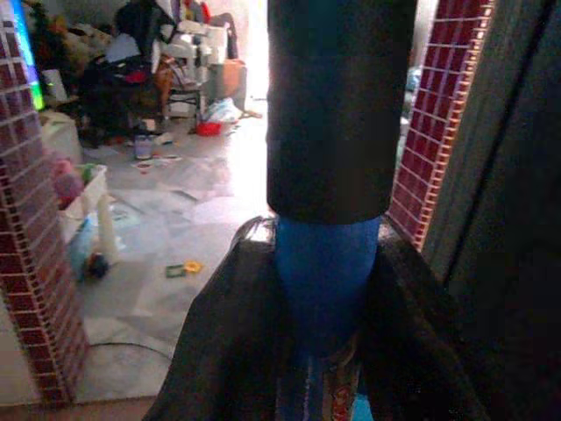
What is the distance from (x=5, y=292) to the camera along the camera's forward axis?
0.707m

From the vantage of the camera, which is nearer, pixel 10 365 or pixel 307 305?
pixel 307 305

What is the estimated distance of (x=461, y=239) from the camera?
2.729ft

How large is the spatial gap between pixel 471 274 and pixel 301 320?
906mm

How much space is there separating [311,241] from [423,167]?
806mm

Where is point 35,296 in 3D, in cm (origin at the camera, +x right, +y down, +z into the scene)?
(-50.3, 18.5, 72.2)

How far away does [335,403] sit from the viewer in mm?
88

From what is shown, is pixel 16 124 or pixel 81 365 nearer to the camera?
pixel 16 124

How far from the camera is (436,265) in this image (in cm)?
87.7

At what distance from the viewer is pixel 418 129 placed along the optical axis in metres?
0.817

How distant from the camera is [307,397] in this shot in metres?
0.083

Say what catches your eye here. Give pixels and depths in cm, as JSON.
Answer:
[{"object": "blue handle", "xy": [327, 272], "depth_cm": 6.4}]

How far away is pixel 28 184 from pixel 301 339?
0.791 m

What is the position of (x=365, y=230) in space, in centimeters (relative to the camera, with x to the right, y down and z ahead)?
(1.5, 0.4, 6.3)

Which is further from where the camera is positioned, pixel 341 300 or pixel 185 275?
pixel 185 275

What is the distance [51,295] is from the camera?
0.779 metres

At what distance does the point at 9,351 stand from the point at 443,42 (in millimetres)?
1144

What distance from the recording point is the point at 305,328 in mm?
72
